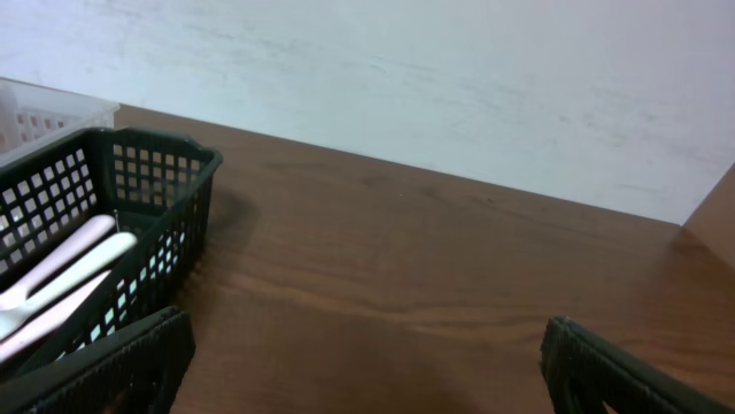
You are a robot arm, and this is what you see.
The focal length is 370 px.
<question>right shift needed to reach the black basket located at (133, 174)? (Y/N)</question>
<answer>N</answer>
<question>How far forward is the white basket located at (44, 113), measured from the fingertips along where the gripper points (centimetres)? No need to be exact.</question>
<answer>That'd be 31 centimetres.</answer>
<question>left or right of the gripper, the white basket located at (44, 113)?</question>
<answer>Should be left.</answer>
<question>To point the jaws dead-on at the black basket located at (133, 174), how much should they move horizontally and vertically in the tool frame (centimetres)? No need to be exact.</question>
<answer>You'd move 22 centimetres to the left and 5 centimetres down.</answer>
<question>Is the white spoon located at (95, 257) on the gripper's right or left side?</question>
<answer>For the white spoon located at (95, 257), it's left.</answer>
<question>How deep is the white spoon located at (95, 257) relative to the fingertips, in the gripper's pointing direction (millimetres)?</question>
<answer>Roughly 186 millimetres ahead of the tips.</answer>
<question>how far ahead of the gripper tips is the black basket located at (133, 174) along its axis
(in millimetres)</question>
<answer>263 millimetres ahead.</answer>
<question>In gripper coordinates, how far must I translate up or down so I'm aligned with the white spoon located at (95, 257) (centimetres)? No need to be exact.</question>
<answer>The up/down move of the end effector in its own frame that lines it up with the white spoon located at (95, 257) is 9 centimetres down.</answer>
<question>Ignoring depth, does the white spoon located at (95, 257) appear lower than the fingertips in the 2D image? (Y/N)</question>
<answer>N.</answer>
